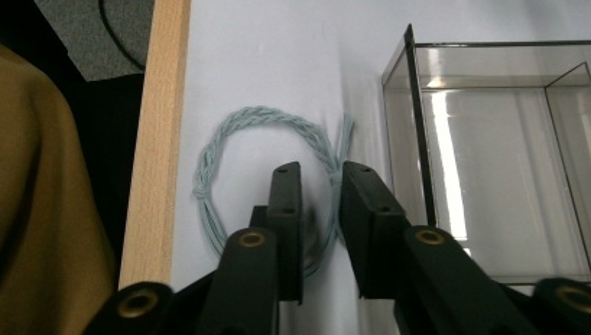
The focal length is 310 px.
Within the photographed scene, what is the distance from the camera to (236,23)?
0.424 ft

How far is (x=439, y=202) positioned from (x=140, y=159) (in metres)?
0.12

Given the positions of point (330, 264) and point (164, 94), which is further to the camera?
point (164, 94)

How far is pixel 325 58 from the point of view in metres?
0.13

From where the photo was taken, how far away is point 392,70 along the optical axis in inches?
4.45

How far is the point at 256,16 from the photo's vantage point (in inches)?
5.14

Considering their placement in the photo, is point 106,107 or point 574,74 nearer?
point 574,74

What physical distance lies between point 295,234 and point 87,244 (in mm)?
145

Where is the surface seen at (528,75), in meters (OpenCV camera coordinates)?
(0.091, -0.036, 0.122)

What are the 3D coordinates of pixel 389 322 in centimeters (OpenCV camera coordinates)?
(3.1, 5.1, 10.2)

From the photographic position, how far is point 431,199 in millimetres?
85

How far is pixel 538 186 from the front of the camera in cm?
11.8

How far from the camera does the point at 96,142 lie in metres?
0.22

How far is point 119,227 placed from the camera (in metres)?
0.19

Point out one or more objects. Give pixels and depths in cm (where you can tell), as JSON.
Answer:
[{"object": "pale blue-green twisted cord", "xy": [278, 123]}, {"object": "knot", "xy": [200, 189], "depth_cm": 11.1}]

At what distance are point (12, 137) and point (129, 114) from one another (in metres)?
0.09

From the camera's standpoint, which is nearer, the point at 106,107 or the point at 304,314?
the point at 304,314

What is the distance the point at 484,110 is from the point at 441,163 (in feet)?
0.10
